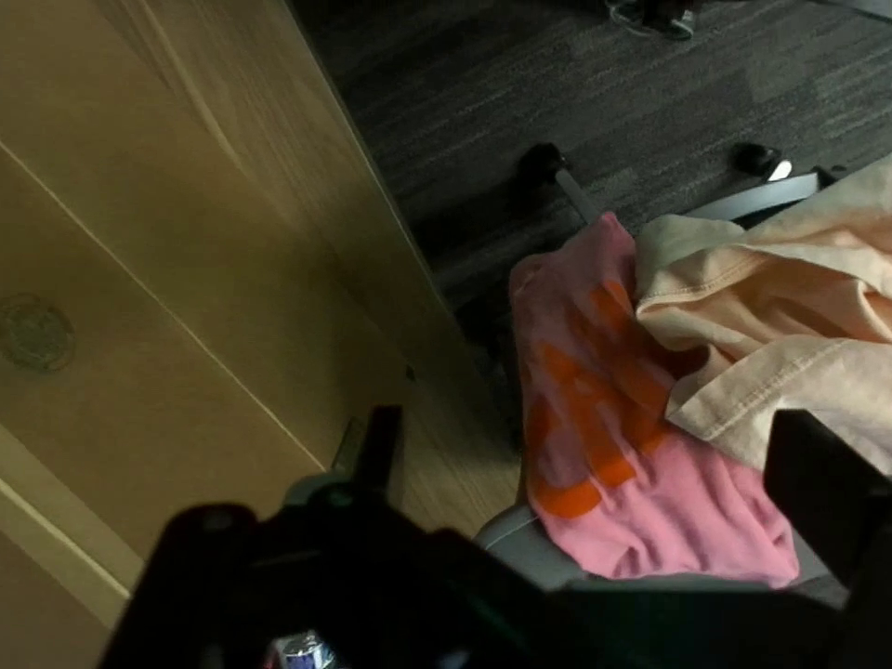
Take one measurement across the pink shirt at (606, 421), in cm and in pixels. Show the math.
Real size ~ 22.9 cm
Opposite edges: (519, 263), (691, 574)
Size in the image = sqrt((691 - 519)**2 + (574 - 263)**2) = 355 px
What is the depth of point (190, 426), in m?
0.436
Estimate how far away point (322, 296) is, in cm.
61.6
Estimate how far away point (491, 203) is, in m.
1.391
